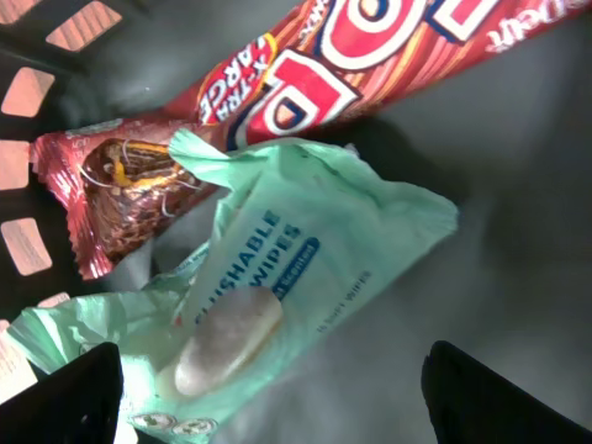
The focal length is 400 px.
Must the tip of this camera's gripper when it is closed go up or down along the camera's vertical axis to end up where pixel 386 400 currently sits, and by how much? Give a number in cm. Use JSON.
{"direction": "down", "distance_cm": 2.8}

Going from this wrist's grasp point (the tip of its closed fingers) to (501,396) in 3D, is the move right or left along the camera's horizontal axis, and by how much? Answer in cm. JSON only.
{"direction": "right", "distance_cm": 4.1}

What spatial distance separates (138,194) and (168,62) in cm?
4.6

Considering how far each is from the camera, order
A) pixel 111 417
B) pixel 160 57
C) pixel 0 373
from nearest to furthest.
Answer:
pixel 111 417, pixel 0 373, pixel 160 57

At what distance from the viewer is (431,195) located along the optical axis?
0.11 metres

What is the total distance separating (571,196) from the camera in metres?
0.12

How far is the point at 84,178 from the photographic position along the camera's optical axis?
12.7 centimetres

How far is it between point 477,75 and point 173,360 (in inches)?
4.67

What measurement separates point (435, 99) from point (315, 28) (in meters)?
0.04

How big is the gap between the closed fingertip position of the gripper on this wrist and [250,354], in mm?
15

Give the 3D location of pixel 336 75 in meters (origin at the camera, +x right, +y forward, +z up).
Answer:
(0.010, 0.107, 0.039)

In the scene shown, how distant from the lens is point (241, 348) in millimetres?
107

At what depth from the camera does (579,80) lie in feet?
0.38

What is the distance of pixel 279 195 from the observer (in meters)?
0.10

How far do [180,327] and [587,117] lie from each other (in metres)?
0.13

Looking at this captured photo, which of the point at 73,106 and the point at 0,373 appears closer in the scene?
the point at 0,373

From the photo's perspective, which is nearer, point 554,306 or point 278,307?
point 278,307

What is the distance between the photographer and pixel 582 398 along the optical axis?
0.13m

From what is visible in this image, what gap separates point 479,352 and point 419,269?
0.03 m

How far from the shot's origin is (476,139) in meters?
0.12

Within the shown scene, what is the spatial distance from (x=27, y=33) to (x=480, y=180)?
0.14 m

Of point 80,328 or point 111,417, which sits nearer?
point 111,417

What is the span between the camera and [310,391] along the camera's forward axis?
0.477ft

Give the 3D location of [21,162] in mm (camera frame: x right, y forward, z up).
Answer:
(-93, 129, 20)

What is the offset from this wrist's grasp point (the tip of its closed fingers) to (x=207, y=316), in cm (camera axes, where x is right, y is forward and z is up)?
(-1.7, 1.1, 0.9)

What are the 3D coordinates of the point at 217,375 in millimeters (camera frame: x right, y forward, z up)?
(-22, 109, -42)

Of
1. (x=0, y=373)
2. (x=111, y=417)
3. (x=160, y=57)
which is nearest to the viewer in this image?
(x=111, y=417)
